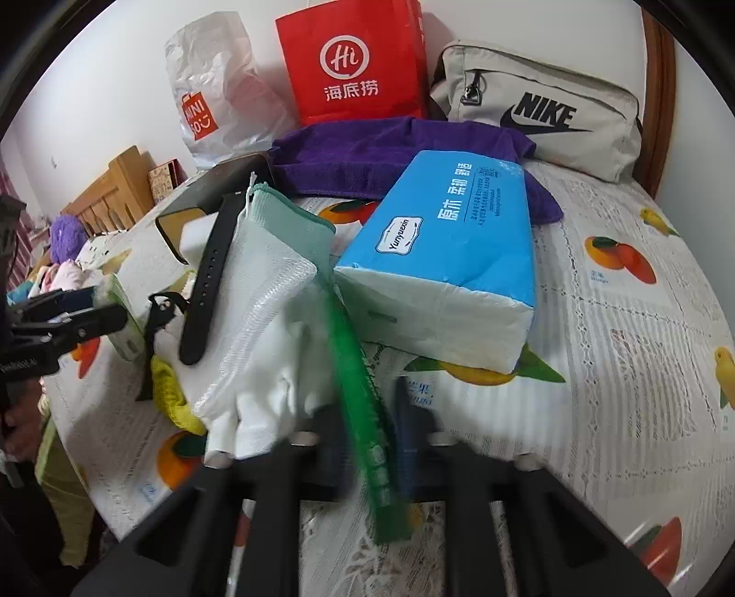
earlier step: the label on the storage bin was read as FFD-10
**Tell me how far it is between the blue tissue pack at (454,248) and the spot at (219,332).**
0.124m

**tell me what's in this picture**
a gripper reaches over a table with a fruit-print cloth, holding something green and blurry, with a blue and white pack, white fabric, black straps, a purple cloth and some bags around it.

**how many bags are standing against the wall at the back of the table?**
three bags

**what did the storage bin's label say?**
FFD-10

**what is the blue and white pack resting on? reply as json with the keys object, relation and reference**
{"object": "blue and white pack", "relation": "on", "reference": "fruit-print tablecloth"}

